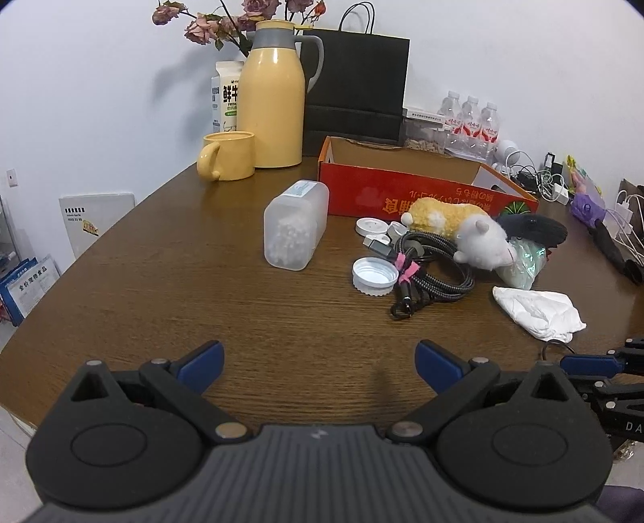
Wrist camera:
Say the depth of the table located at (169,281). 256 millimetres
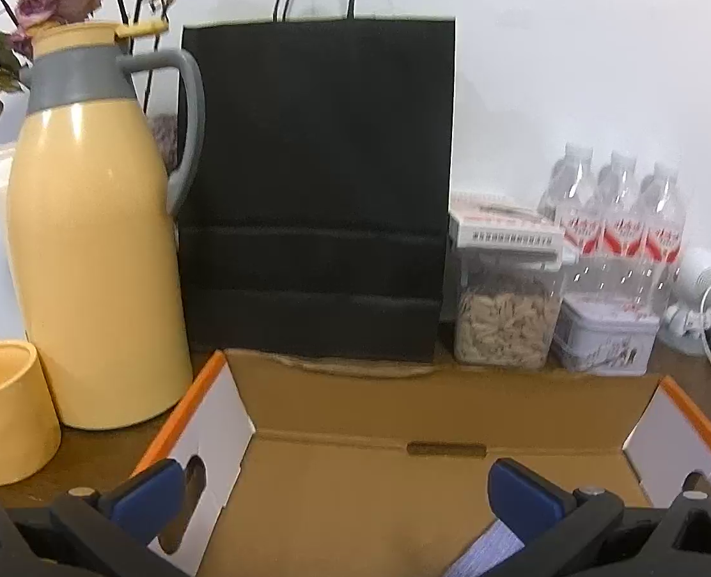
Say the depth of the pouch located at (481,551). 226 millimetres
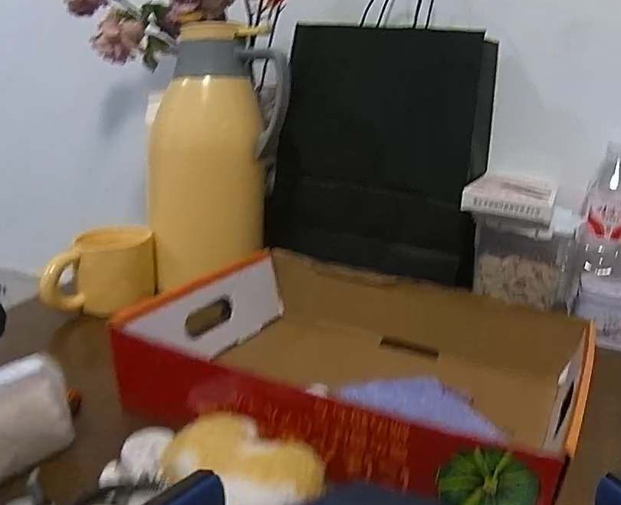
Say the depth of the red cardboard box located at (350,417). 313 millimetres
